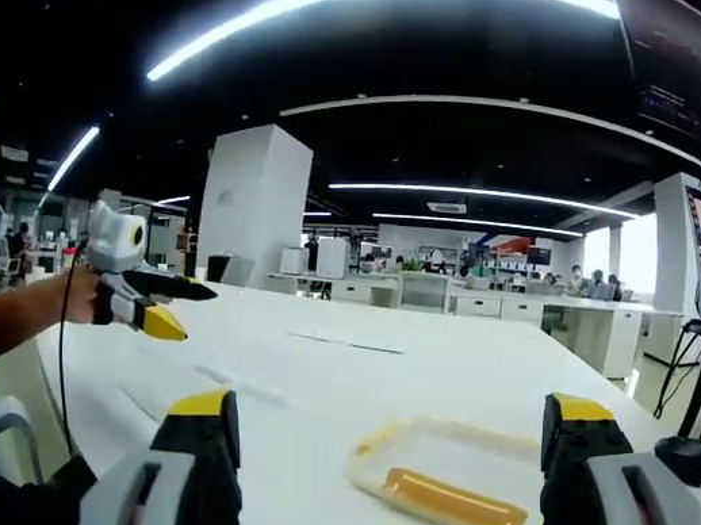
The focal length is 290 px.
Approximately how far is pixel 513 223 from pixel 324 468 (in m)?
5.66

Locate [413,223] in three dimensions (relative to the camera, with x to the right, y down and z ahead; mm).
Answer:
(1169, -730, 5252)

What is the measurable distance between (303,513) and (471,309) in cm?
241.5

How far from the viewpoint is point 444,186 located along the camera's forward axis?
4756 mm

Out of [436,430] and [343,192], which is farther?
[343,192]

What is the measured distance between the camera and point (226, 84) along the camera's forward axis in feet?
8.25

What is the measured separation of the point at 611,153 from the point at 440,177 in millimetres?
2853

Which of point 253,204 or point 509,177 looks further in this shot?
point 509,177

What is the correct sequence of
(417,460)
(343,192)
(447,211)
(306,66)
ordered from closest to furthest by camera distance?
(417,460) < (306,66) < (447,211) < (343,192)

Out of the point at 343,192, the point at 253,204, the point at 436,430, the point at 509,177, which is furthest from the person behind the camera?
the point at 343,192

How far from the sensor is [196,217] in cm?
363.7

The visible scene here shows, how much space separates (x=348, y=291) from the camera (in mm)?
2723

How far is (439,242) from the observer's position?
5.12 meters

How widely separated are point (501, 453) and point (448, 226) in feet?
17.27

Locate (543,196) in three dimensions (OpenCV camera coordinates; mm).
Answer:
(3432, -1252, 4236)

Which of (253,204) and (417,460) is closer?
(417,460)

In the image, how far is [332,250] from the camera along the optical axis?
2882mm

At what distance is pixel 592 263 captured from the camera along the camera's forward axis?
4.30 m

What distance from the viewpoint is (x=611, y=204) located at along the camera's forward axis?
11.895 feet

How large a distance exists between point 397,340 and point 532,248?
194.19 inches

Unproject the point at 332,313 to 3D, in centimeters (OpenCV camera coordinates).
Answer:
(-6.9, 18.7, 105.0)

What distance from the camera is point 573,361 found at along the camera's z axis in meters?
0.49

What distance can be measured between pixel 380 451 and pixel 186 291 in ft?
1.04
